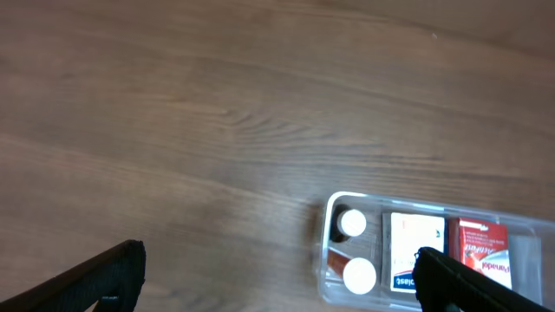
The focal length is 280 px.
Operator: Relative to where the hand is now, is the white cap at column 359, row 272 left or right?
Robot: right
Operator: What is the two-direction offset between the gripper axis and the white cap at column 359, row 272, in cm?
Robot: right 8.4, down 16.2
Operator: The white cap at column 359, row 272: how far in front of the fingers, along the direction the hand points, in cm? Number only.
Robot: 13.6
